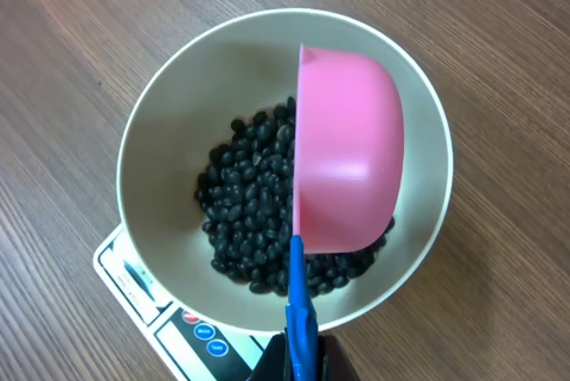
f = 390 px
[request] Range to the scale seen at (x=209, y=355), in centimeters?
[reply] 25.7 cm.
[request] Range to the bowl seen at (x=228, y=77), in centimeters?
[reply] 23.1 cm.
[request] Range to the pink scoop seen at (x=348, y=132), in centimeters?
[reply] 12.4 cm.
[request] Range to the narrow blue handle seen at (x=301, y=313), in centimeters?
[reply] 8.1 cm.
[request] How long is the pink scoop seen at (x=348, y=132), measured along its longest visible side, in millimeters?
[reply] 70 mm.
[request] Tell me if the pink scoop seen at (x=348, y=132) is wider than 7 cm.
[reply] No.
